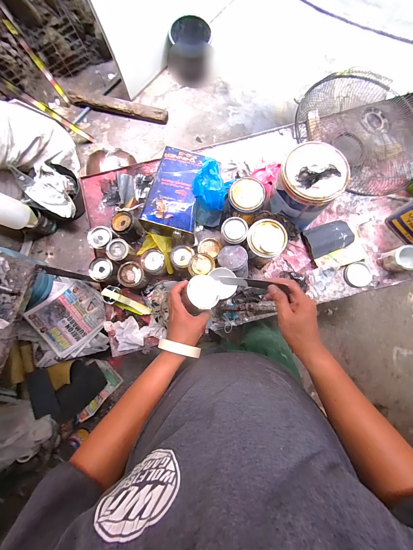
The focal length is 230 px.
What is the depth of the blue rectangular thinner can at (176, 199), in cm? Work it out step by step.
Opposite edges: (186, 150), (165, 235)
Physical span ~ 26.3 cm
Apparent span = sqrt((186 - 165)**2 + (235 - 150)**2) = 88 px
Depth = focal length * physical span / apparent span = 230 * 26.3 / 88 = 68.7 cm
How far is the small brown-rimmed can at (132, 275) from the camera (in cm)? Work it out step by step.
Opposite edges: (117, 277), (146, 277)
Physical span ~ 8.9 cm
Apparent span = 146 - 117 = 29 px
Depth = focal length * physical span / apparent span = 230 * 8.9 / 29 = 70.6 cm
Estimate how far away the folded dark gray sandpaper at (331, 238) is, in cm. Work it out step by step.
Opposite edges: (307, 247), (351, 229)
Physical span ~ 15.0 cm
Apparent span = sqrt((351 - 307)**2 + (247 - 229)**2) = 48 px
Depth = focal length * physical span / apparent span = 230 * 15.0 / 48 = 71.9 cm
